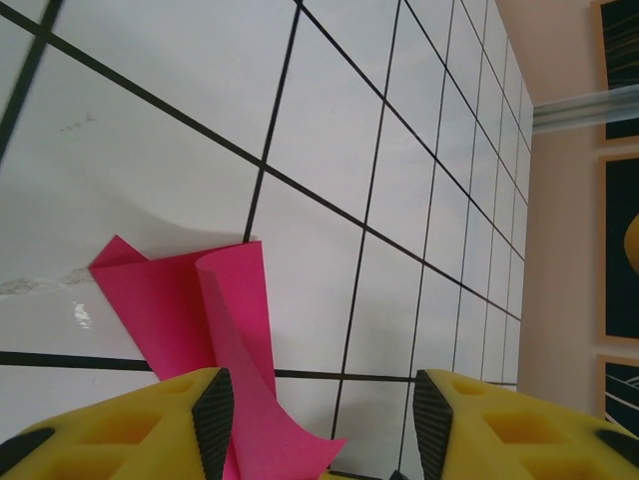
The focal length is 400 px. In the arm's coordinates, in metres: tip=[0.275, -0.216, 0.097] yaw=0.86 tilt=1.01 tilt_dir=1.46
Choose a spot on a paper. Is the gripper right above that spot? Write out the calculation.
Paper: pixel (194, 309)
Spot straight below the gripper: (134, 338)
Error right in the image: about 0.025 m
Error up in the image: about 0.009 m
Image right, in the arm's axes = (cos(yaw), sin(yaw)) = (cos(0.86), sin(0.86)) = (0.652, 0.758)
Image up, in the arm's axes = (-sin(yaw), cos(yaw)) = (-0.758, 0.652)
Move = error right * image right + error up * image up = 0.025 * (0.652, 0.758) + 0.009 * (-0.758, 0.652) = (0.009, 0.025) m
Target = tip + move = (0.275, -0.216) + (0.009, 0.025) = (0.284, -0.191) m
Distance to move = sqrt(0.009^2 + 0.025^2) = 0.027 m
Lined up (within 0.02 m)? 0.027 >= 0.02, so no
